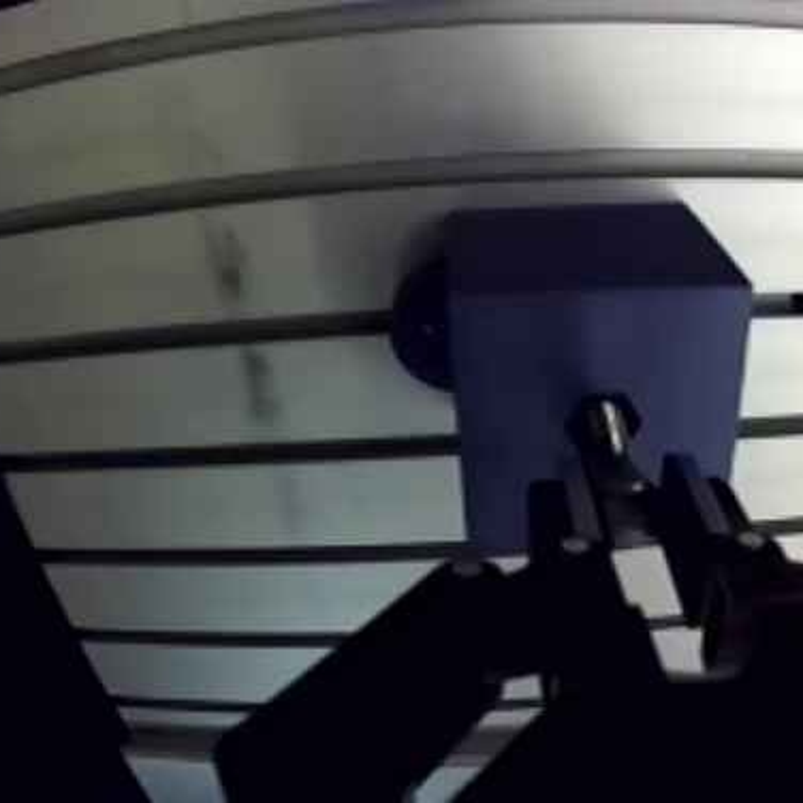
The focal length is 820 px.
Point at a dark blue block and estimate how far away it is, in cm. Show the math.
Location: (599, 291)
Endpoints: (456, 384), (742, 370)
Size in the image = sqrt((742 - 456)^2 + (384 - 370)^2) = 286 px
True size: about 7.3 cm
Depth = focal length * true size / size in the image = 820 * 7.3 / 286 = 20.9 cm
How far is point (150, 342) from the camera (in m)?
0.278
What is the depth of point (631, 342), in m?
0.198
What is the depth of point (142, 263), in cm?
25.7
